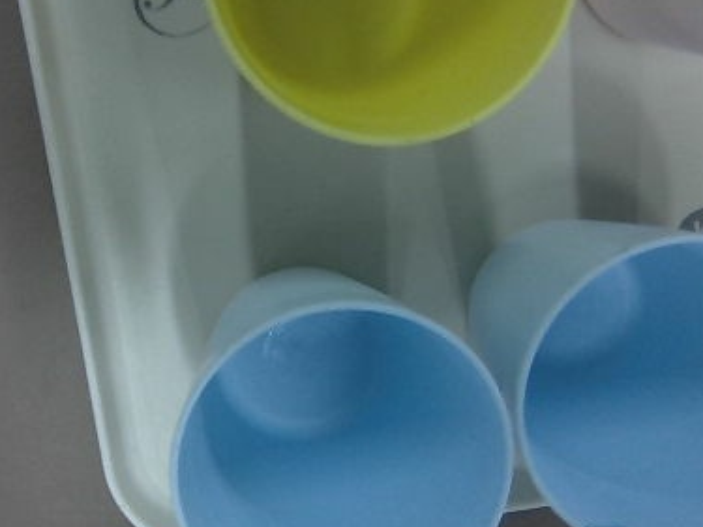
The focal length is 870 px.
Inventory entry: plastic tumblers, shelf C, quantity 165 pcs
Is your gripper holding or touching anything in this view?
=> No, nothing that can be seen.
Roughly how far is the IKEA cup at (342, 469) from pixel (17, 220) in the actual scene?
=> Straight line: 12.3 centimeters.
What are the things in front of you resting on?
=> A white tray on a grey surface.
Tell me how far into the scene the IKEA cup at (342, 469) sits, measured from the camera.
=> I'd estimate 25.3 centimeters.
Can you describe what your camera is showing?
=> Two light blue cups, a yellow-green cup and part of a pale object at the top right corner sit on a white tray with dark decorative markings, on a grey surface.
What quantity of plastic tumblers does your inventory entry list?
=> 165 pcs
